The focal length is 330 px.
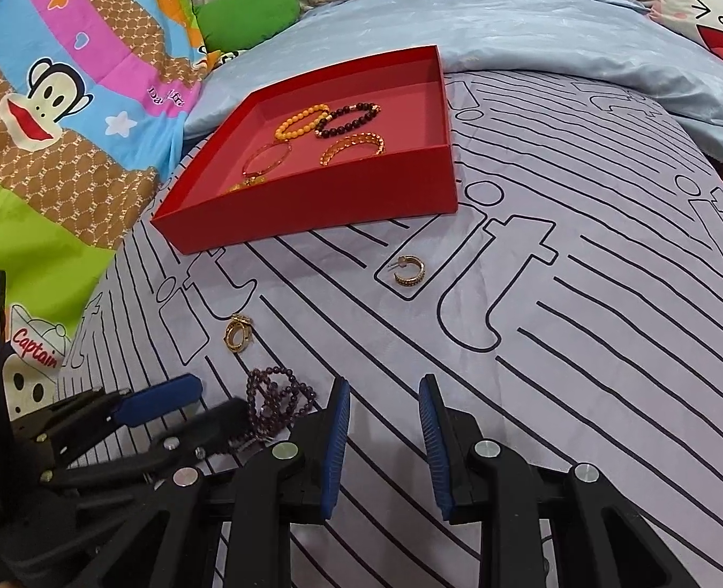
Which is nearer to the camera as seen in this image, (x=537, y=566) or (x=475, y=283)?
(x=537, y=566)

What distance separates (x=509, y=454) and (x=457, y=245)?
0.13 meters

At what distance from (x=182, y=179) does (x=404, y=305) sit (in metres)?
0.24

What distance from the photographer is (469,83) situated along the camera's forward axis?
0.984ft

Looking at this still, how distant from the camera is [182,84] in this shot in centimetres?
52.0

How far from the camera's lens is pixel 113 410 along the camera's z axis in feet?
0.44

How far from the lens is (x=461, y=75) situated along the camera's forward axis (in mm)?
315

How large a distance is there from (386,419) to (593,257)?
0.463 ft

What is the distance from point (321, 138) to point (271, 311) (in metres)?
0.20

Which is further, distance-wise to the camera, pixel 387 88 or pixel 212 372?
pixel 387 88

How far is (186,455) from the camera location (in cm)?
10.6

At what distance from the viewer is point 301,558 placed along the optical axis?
11.7 cm

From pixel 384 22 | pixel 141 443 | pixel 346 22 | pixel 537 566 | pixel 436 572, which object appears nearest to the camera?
pixel 537 566

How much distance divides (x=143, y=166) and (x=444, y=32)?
0.50m

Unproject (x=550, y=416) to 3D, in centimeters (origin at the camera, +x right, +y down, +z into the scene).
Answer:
(8.1, 5.3, 12.0)

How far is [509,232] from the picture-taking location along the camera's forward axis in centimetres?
17.8

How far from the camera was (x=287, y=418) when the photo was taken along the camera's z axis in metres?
0.15

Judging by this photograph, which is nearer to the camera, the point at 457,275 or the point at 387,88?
the point at 457,275

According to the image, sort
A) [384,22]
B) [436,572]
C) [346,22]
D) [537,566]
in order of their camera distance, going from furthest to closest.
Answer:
[346,22], [384,22], [436,572], [537,566]

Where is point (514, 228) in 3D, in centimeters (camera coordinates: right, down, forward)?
(9.0, -4.0, 17.9)

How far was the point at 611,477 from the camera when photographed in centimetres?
9.4

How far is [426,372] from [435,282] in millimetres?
51

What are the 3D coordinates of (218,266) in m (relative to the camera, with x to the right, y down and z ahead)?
(-0.114, -0.023, 0.246)
